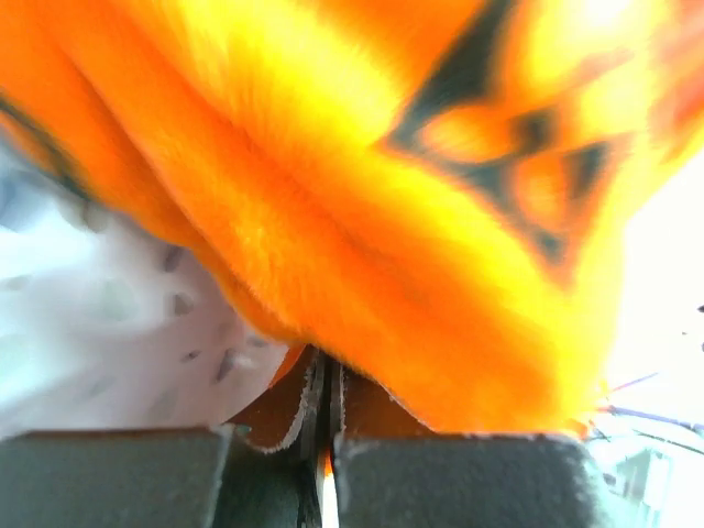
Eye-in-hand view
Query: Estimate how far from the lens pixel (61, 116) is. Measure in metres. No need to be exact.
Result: approximately 0.09 metres
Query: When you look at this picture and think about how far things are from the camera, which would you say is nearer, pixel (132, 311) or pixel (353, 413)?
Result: pixel (353, 413)
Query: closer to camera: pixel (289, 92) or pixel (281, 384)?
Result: pixel (289, 92)
